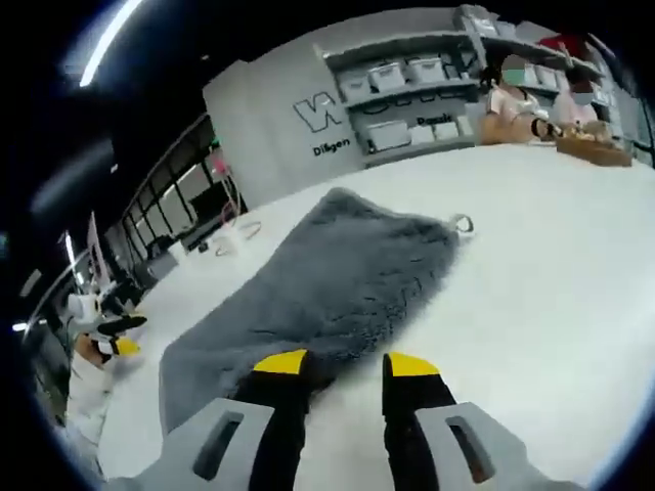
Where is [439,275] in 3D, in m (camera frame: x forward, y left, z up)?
(0.191, -0.097, -0.020)

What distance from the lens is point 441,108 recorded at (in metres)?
1.879

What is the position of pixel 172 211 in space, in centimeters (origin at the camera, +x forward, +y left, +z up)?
(352.3, 349.6, 91.0)

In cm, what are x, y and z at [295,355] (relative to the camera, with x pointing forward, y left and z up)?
(9.8, 2.1, -5.0)

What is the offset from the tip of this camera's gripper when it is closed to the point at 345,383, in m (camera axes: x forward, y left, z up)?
(0.005, 0.006, -0.035)

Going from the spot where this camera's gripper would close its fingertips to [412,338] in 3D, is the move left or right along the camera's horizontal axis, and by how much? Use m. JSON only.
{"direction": "right", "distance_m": 0.044}

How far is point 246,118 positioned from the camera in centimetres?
215.6

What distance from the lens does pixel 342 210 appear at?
0.861 feet

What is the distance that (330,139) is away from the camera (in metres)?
2.315

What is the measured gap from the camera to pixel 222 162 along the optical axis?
2.304m

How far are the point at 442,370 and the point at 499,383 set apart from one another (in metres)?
0.041

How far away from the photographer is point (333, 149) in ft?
7.788

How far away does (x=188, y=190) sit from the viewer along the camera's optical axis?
10.767ft

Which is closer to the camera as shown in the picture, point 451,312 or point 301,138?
point 451,312

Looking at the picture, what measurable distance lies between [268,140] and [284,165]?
387 mm

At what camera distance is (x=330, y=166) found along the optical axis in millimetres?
2480

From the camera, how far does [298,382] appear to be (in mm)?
76

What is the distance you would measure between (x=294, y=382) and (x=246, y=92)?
306.4 cm

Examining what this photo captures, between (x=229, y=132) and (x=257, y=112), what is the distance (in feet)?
1.483

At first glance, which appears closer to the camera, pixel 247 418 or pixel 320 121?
pixel 247 418

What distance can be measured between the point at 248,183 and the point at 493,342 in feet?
9.561

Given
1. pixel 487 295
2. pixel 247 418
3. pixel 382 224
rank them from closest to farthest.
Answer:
pixel 247 418 < pixel 487 295 < pixel 382 224

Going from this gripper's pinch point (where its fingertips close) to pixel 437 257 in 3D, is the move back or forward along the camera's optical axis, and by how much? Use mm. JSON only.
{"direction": "forward", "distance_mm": 68}

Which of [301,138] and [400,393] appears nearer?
[400,393]

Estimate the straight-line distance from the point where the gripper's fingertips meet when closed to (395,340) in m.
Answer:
0.040

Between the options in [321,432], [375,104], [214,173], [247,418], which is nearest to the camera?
[247,418]

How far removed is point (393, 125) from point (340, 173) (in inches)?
36.05
